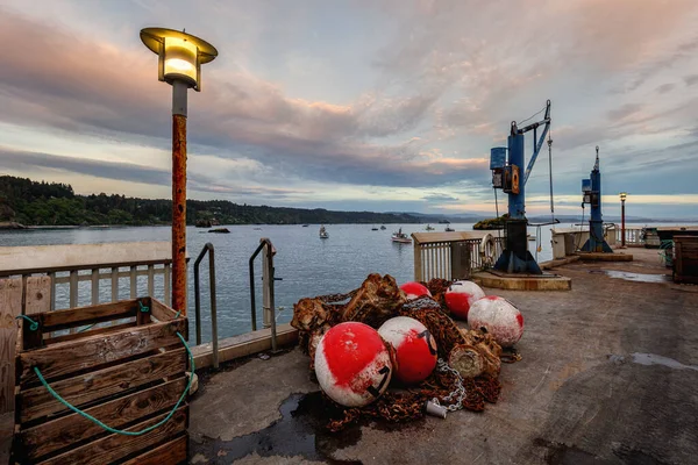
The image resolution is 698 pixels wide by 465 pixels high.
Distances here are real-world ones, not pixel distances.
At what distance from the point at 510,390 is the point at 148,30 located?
4877mm

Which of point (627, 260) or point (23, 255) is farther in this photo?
point (627, 260)

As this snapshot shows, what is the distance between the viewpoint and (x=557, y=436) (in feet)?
8.08

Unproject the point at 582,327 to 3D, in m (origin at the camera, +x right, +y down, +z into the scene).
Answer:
(3.71, 1.51, 5.09)

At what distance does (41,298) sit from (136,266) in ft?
3.03

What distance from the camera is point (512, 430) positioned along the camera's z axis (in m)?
2.55

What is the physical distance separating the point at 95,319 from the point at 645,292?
10.3 metres

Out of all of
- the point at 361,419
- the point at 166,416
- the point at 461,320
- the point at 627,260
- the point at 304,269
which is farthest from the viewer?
the point at 304,269

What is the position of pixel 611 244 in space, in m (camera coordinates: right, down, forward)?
(16.34, 0.76, 19.95)

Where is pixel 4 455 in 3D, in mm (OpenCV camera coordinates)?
(-2380, 1537, 2211)

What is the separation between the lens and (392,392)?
3174 millimetres

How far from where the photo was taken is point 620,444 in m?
2.36

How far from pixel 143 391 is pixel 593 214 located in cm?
1704

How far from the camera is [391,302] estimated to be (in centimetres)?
377

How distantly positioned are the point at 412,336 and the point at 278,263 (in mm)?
43940

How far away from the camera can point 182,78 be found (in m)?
3.14

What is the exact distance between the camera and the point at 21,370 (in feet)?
5.45

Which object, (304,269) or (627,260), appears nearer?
(627,260)

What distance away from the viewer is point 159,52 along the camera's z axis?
314 centimetres

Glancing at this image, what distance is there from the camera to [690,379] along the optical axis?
10.9 ft

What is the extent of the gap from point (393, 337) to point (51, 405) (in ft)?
8.24

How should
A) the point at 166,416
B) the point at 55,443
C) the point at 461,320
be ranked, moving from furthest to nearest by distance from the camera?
the point at 461,320 → the point at 166,416 → the point at 55,443

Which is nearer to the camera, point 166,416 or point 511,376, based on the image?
point 166,416
